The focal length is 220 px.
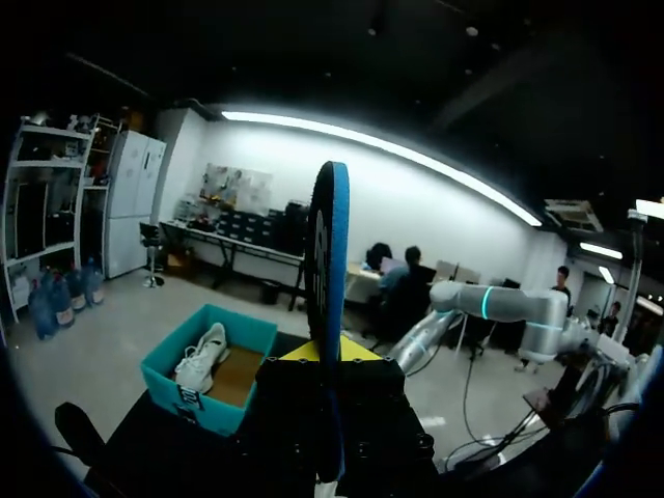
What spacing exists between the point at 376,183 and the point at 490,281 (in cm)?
289.5

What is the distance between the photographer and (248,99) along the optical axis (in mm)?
2407

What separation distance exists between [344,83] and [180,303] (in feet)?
11.65

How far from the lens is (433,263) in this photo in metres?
3.37

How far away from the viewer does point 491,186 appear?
2.69m

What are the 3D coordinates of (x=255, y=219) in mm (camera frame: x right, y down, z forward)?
(-988, -448, 2679)

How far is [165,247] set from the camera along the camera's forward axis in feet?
8.89

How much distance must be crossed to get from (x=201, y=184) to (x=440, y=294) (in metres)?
3.58

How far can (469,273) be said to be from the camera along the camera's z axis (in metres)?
3.27

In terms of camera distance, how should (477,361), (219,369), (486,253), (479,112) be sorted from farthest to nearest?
(486,253)
(477,361)
(479,112)
(219,369)

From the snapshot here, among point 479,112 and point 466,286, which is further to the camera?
point 479,112

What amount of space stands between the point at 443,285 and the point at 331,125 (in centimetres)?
248.0

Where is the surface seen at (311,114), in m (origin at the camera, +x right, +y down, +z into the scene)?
(-0.277, -1.865, 2.494)

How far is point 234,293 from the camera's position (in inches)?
108.99

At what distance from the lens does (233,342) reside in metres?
0.72

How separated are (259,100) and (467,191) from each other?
3622 millimetres

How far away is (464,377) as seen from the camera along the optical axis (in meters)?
2.01

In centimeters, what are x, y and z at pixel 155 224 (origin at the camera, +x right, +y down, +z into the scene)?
(-256.3, -42.9, 238.1)

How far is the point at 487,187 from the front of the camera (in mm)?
2666

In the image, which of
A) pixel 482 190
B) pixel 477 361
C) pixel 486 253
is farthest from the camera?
pixel 486 253

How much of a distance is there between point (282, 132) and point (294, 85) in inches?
30.39

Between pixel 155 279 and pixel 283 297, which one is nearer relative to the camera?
pixel 155 279

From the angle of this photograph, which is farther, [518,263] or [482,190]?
[518,263]
